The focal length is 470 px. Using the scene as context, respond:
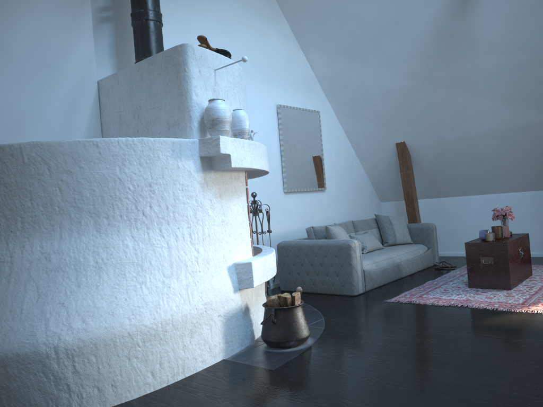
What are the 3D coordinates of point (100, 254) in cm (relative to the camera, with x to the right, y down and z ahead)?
(-106, 32, 293)

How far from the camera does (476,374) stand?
270 cm

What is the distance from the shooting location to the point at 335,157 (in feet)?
24.1

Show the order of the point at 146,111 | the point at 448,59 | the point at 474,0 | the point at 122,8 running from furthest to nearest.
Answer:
1. the point at 448,59
2. the point at 474,0
3. the point at 122,8
4. the point at 146,111

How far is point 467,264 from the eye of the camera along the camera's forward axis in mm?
5043

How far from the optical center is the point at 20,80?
369 centimetres

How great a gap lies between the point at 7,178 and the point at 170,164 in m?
1.01

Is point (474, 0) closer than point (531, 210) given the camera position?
Yes

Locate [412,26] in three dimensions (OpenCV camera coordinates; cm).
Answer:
(177, -221, 588)

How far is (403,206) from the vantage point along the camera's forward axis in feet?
26.5

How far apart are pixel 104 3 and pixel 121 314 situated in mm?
3160

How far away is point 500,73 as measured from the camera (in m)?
5.80

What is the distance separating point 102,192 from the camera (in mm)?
3018

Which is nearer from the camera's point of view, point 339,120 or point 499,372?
point 499,372

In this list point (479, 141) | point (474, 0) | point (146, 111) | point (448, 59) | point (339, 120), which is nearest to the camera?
point (146, 111)

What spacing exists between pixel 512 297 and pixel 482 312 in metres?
0.64

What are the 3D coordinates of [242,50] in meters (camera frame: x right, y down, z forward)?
(-0.37, -1.93, 5.90)

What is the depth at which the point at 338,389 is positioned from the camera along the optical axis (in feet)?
8.70

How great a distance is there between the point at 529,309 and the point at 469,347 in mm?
1175

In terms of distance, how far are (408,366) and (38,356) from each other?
7.02 ft

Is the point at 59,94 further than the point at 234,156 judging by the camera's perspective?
Yes

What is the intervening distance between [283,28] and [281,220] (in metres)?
2.69

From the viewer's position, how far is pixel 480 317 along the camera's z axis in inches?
152
